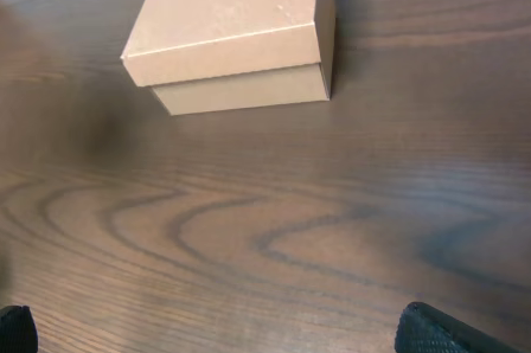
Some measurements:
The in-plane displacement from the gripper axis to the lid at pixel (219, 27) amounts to 0.2in to the right and 2.4in up.
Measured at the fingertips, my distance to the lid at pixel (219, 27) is 12.5in.
